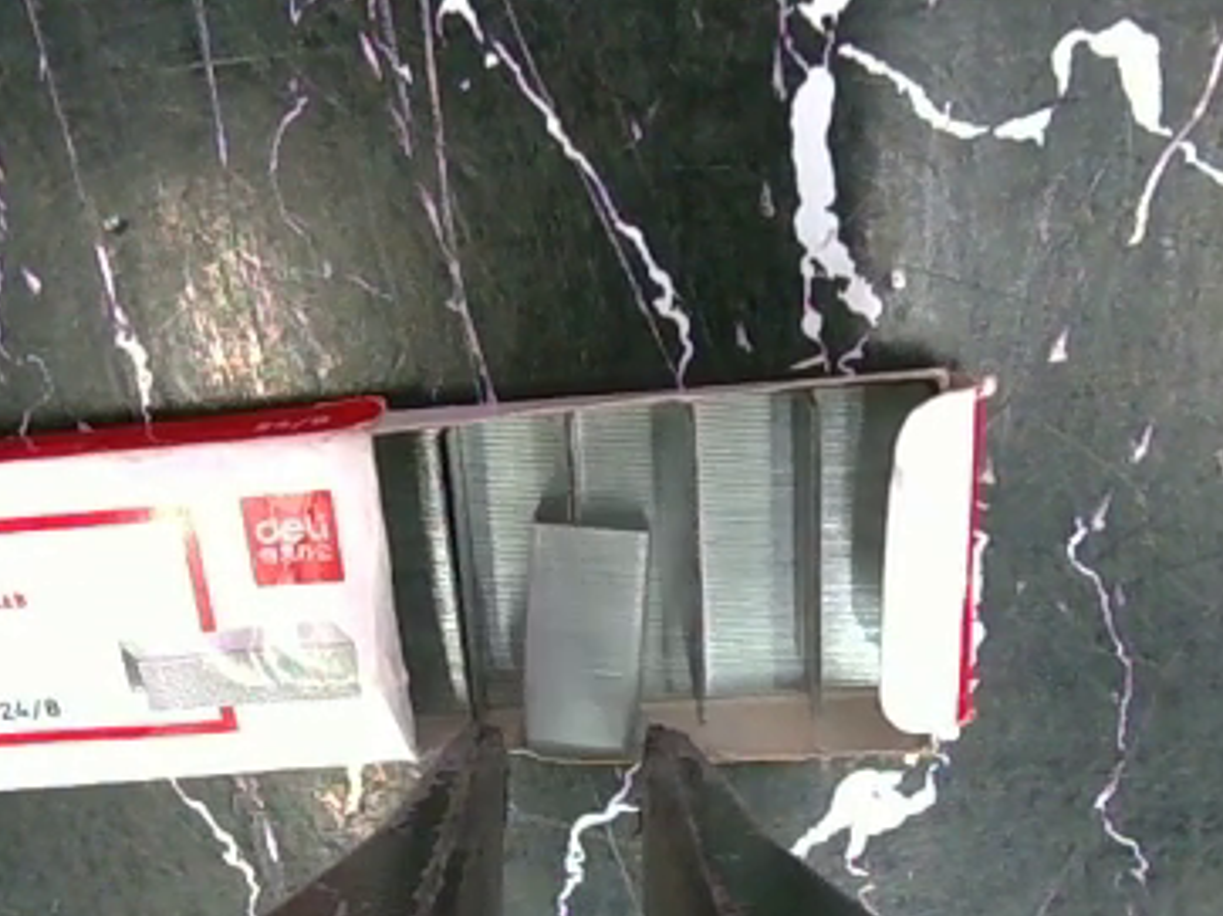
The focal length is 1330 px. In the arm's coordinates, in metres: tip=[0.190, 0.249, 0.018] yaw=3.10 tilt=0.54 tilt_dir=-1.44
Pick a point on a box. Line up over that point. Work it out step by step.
Box: pixel (261, 586)
Spot straight below the gripper: (579, 769)
Offset right in the picture ~ -0.034 m
Offset up in the picture ~ 0.023 m
Picture right, in the arm's axes = (cos(yaw), sin(yaw)) = (cos(3.10), sin(3.10)) = (-0.999, 0.042)
Picture up, in the arm's axes = (-sin(yaw), cos(yaw)) = (-0.042, -0.999)
Move = offset right * picture right + offset up * picture up = -0.034 * (-0.999, 0.042) + 0.023 * (-0.042, -0.999) = (0.033, -0.024) m
Target = tip + move = (0.190, 0.249) + (0.033, -0.024) = (0.223, 0.225) m
Length of the move = sqrt(0.033**2 + (-0.024)**2) = 0.041 m
Lined up already (within 0.02 m)? 0.041 >= 0.02, so no
